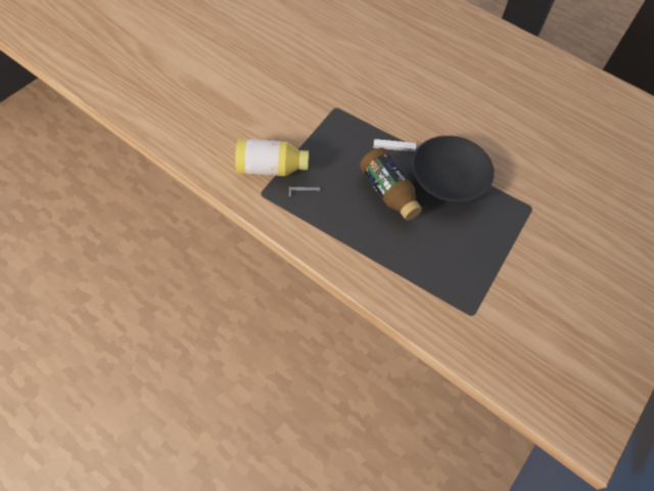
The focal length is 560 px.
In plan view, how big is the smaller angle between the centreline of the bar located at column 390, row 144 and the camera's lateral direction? 5 degrees
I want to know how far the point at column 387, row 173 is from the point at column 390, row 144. 0.103 metres
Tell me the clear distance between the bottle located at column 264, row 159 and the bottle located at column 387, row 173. 0.084 metres
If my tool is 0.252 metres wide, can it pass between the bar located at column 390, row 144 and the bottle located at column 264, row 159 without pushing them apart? no
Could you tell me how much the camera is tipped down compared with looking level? 60 degrees
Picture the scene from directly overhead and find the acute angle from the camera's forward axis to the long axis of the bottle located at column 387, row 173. 33 degrees
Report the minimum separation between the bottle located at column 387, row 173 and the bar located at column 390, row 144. 0.033 metres
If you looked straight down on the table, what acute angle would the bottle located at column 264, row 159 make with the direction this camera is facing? 89 degrees
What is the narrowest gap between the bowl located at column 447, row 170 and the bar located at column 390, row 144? 0.020 metres
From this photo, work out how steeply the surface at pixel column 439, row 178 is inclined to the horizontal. 0 degrees
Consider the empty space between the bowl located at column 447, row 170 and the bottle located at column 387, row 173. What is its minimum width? 0.012 metres
